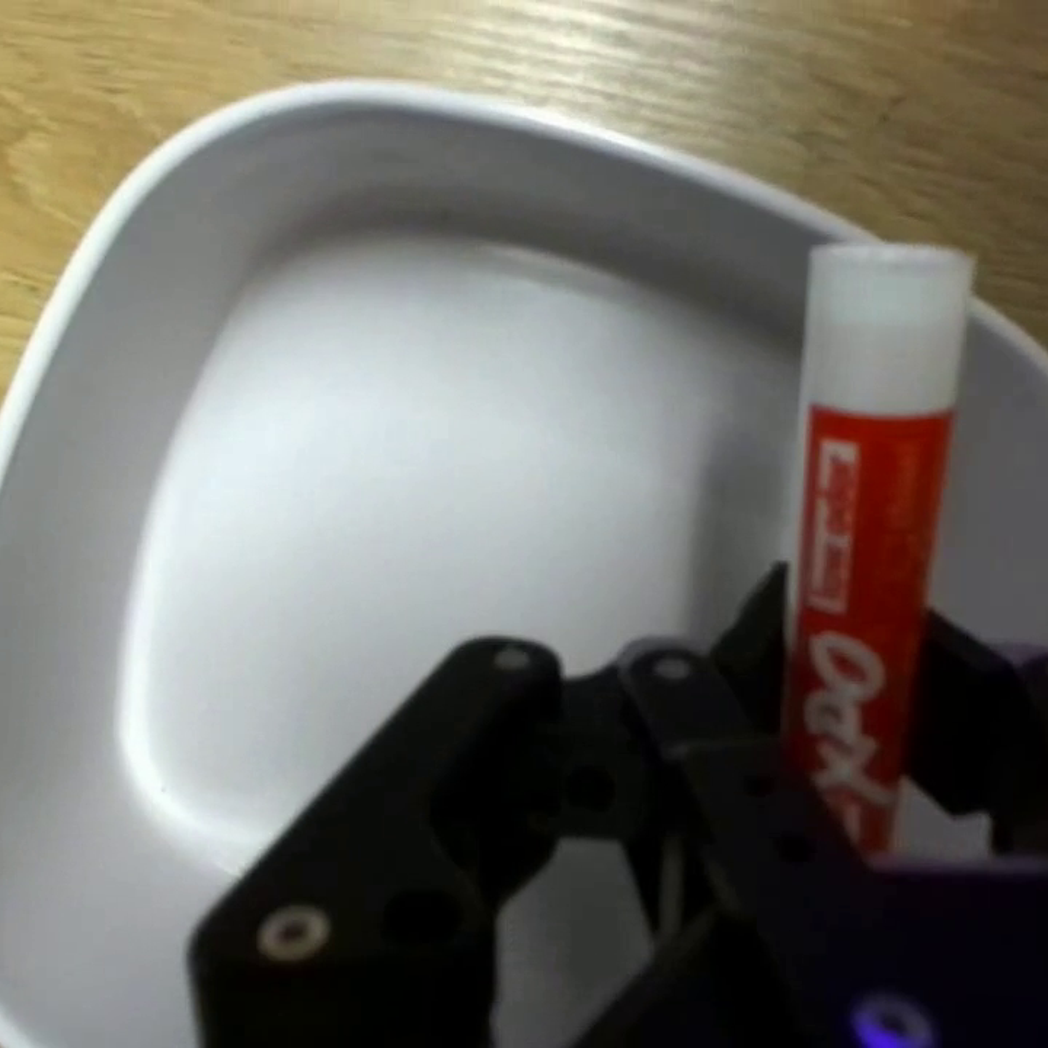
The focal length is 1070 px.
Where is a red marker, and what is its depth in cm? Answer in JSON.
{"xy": [888, 288], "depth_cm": 11.9}
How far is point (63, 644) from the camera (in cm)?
20.7
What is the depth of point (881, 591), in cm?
12.9
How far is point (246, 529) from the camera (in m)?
0.224
